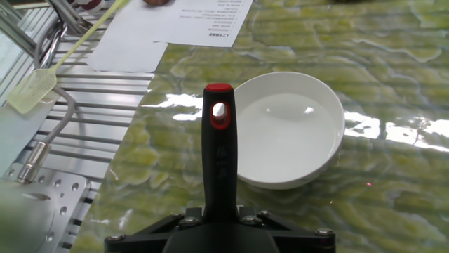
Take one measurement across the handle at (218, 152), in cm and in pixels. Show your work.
Real size ~ 1.9 cm
Edge pixels: (202, 153), (237, 152)
Apparent size = sqrt((237 - 202)**2 + (153 - 152)**2) = 35 px
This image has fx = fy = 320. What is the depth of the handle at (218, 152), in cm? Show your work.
Depth = focal length * real size / apparent size = 320 * 1.9 / 35 = 17.4 cm
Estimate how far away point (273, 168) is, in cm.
47.2
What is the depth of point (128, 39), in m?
0.792
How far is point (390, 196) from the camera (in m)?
0.429
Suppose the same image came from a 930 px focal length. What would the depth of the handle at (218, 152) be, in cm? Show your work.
Depth = focal length * real size / apparent size = 930 * 1.9 / 35 = 50.5 cm
